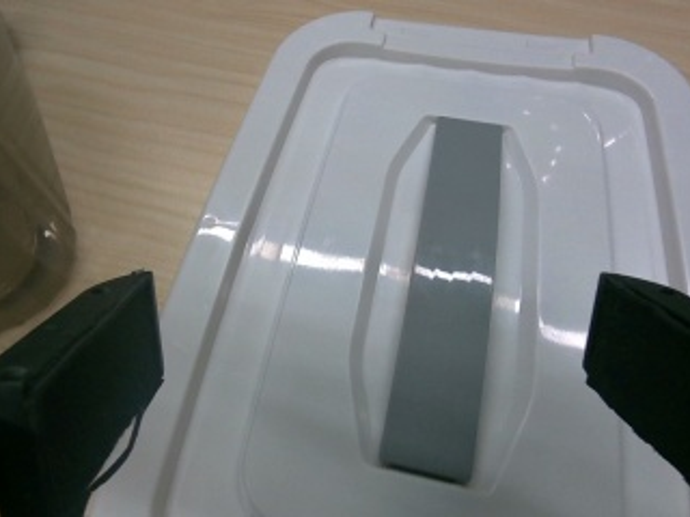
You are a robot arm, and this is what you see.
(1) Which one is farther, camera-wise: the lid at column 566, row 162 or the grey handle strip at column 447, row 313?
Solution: lid
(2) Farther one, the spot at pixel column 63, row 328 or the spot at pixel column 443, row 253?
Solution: spot at pixel column 443, row 253
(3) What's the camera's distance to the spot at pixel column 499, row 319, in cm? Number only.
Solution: 14.4
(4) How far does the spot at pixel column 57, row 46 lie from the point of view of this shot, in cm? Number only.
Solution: 22.4
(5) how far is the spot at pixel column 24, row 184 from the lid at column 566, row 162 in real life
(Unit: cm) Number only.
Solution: 20.9
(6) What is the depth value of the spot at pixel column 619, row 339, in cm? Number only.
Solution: 8.2
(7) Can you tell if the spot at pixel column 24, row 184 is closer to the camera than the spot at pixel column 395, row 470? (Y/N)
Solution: N
